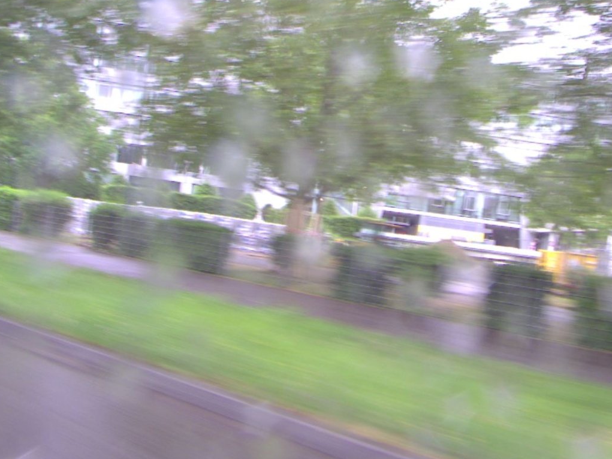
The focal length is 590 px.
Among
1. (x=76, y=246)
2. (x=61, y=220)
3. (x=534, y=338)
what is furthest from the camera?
(x=61, y=220)

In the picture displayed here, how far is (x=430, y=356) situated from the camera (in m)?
9.02

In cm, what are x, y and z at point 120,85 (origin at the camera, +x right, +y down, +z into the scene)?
(-2367, -1789, 8114)

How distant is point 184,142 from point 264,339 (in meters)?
15.0

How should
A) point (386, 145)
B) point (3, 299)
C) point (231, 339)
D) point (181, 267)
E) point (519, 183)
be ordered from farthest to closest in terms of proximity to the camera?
point (181, 267) → point (386, 145) → point (519, 183) → point (3, 299) → point (231, 339)

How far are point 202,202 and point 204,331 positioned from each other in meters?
40.9

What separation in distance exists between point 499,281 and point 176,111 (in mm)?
12931

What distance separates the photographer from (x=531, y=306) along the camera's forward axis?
1267cm

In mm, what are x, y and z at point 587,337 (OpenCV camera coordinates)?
(5952, 2185, 11814)

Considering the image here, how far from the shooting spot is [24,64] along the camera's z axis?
805 inches

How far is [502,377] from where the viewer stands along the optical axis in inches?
299

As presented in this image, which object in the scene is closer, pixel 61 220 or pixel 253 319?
pixel 253 319

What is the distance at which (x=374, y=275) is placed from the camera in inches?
615

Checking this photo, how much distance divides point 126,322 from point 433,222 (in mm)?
73035

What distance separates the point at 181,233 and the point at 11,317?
1247 centimetres

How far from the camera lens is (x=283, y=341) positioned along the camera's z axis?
7.79 m

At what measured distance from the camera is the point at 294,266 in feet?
58.2

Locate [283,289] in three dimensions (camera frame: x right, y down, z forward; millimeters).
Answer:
(-591, 1682, 17133)

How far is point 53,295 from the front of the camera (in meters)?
9.05

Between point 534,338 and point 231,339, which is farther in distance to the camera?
point 534,338

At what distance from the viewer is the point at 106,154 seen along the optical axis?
41.7 meters

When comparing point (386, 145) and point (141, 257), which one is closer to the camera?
point (386, 145)

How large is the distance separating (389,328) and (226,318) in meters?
3.64
